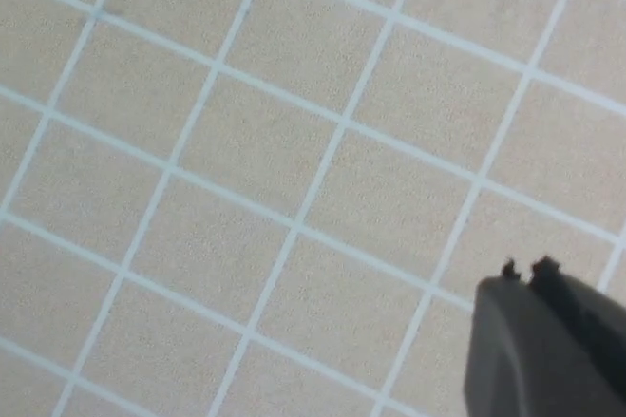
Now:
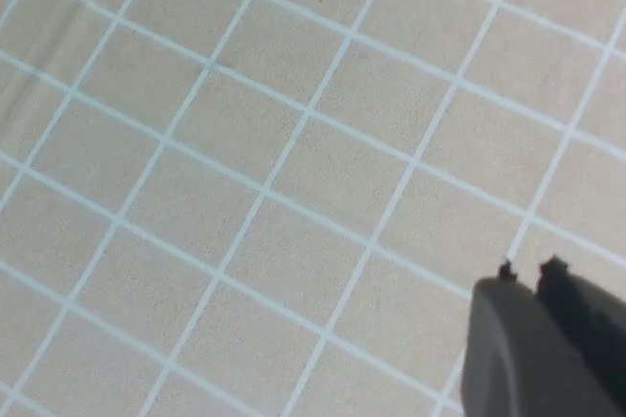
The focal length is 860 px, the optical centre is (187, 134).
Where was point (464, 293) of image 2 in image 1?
[404, 276]
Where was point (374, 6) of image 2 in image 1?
out of view
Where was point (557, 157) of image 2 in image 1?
[513, 105]
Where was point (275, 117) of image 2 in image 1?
[176, 76]
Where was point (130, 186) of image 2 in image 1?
[11, 172]
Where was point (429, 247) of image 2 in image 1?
[364, 224]
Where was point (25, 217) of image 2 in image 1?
out of view
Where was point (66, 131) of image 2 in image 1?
out of view
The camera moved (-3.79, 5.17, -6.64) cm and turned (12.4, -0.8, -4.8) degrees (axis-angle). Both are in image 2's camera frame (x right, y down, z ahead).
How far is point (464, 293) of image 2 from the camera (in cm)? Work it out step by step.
Same point in image 1: (404, 276)
Lens distortion: small
With the camera's turn undone = (404, 276) rotated by (-12.4, 0.8, 4.8) degrees = (410, 498)
Shift in y = 498 - 293 = 205 px
Pixels from centre = 498 - 134 = 364 px
Depth = (focal length × move down - pixels from centre × move ahead) / shift = (860 × 5.17 - 364 × (-6.64)) / 205 = (4446.2 - (-2416.96)) / 205 = 6863.16 / 205 = 33.5 cm
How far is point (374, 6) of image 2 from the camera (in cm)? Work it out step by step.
Same point in image 1: out of view, so can't triangulate
Depth by eye ≈ 37.5 cm
